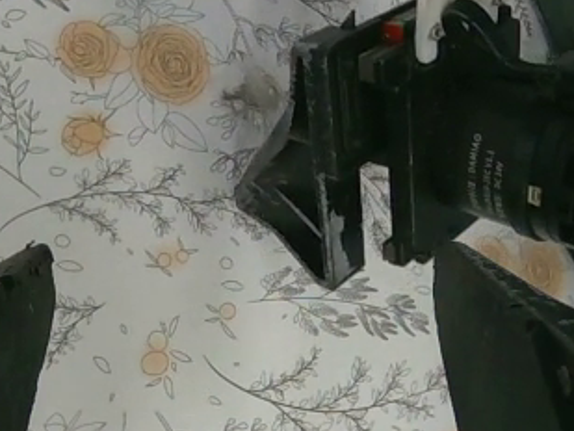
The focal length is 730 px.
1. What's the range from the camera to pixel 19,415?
0.127m from the camera.
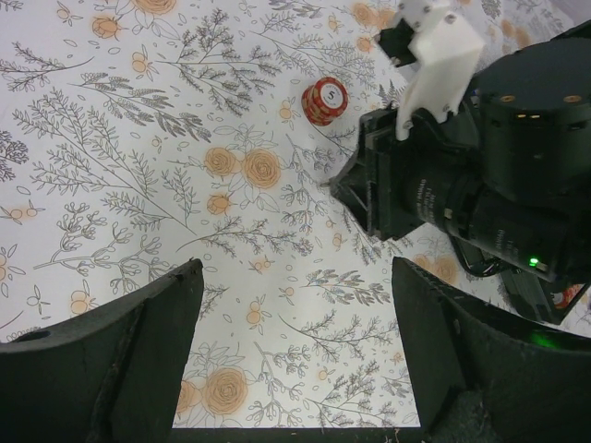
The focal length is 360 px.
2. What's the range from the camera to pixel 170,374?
0.111m from the camera.
